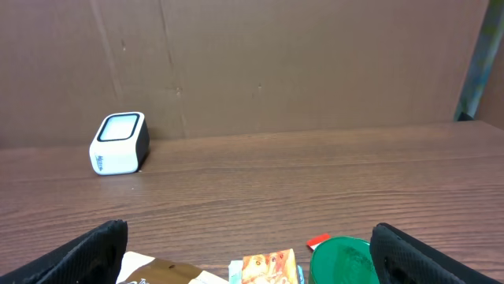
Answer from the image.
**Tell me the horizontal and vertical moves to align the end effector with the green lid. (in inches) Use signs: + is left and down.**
[-2.8, 3.7]

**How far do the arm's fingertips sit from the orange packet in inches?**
6.2

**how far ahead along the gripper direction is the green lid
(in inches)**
2.7

